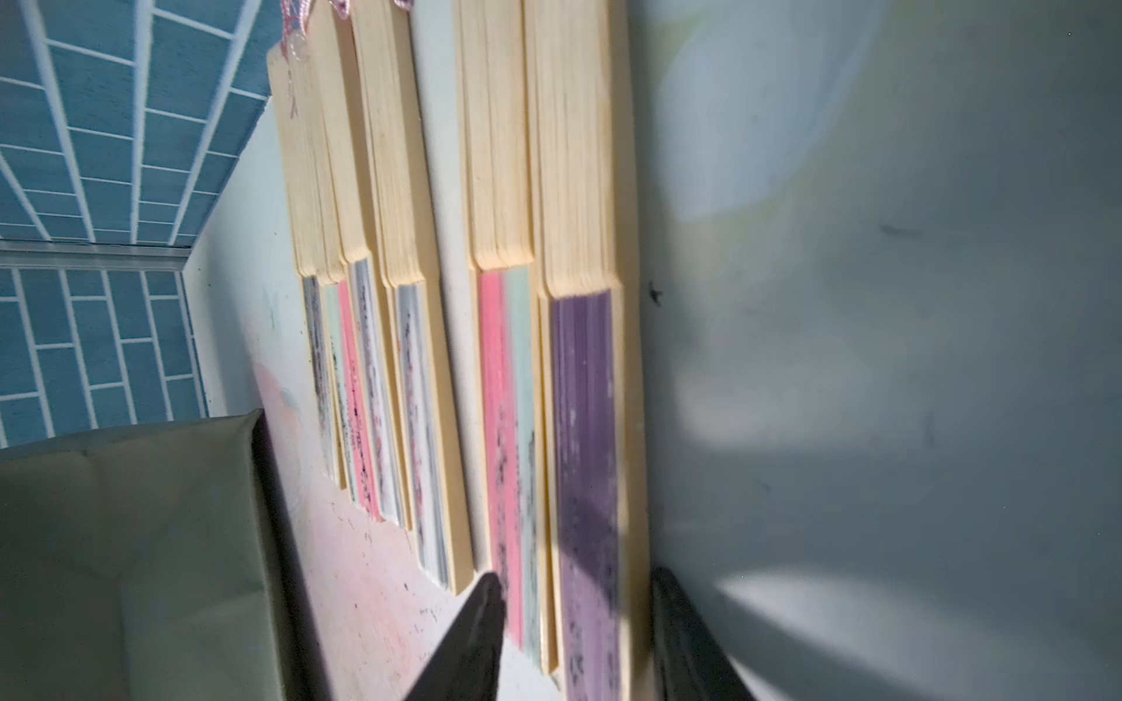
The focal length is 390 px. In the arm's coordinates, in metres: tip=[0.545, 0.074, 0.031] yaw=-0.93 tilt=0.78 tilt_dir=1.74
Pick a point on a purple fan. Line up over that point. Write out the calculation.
Purple fan: pixel (585, 424)
Where the gripper would land: (576, 577)
Error right in the image ~ 0.003 m
Error up in the image ~ 0.038 m
Image right, in the arm's axes = (cos(yaw), sin(yaw)) = (cos(-0.93), sin(-0.93)) = (0.598, -0.802)
Image up, in the arm's axes = (-sin(yaw), cos(yaw)) = (0.802, 0.598)
Move = error right * image right + error up * image up = 0.003 * (0.598, -0.802) + 0.038 * (0.802, 0.598) = (0.032, 0.020) m
Target = tip + move = (0.545, 0.074) + (0.032, 0.020) = (0.577, 0.094) m
Length of the move = sqrt(0.032**2 + 0.020**2) = 0.038 m
Lined up before the move (within 0.02 m)? 0.038 >= 0.02, so no
